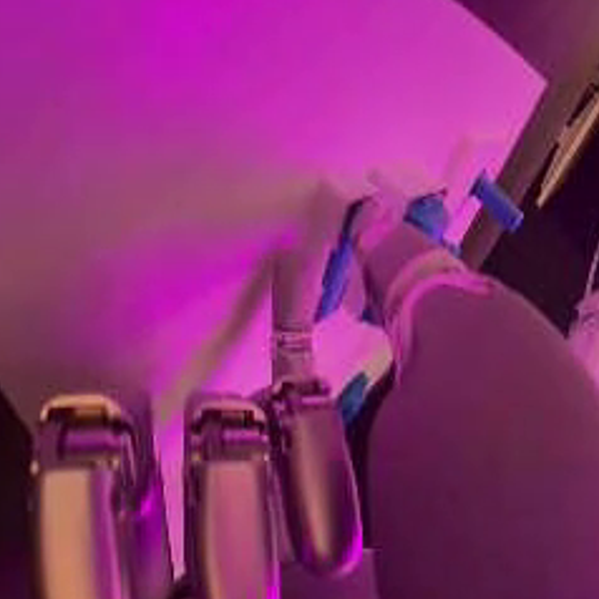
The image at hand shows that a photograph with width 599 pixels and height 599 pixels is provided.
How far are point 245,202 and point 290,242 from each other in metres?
0.032

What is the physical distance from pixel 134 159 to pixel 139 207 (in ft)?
0.035

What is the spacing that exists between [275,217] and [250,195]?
0.052 feet

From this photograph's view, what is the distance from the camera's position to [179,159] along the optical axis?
81 millimetres

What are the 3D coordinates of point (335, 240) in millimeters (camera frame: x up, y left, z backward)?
(19, -14, -132)

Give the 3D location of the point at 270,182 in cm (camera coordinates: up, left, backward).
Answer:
(3.0, 1.0, -10.7)

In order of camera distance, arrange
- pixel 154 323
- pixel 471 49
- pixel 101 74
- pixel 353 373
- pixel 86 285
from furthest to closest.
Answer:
pixel 353 373
pixel 471 49
pixel 154 323
pixel 86 285
pixel 101 74

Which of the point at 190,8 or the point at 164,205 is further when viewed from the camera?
the point at 164,205

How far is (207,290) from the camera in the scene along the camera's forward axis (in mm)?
114

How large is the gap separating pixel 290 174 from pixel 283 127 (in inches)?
0.63

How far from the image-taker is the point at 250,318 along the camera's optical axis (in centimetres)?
14.1

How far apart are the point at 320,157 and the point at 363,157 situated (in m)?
0.026

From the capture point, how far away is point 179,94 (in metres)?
0.072

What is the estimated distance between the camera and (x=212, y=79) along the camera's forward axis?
0.075 meters

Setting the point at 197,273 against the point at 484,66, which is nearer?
the point at 197,273

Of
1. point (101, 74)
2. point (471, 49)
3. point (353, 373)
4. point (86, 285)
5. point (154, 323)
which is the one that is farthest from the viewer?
point (353, 373)

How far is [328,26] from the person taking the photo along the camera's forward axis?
8.6 centimetres

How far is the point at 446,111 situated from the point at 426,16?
0.059 metres

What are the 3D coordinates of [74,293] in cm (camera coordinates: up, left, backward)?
(0.3, 5.7, -7.7)

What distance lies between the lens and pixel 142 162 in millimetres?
74

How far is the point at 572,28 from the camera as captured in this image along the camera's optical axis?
8.66 inches

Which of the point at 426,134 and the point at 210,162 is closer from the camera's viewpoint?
the point at 210,162

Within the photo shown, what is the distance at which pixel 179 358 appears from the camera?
0.122 meters
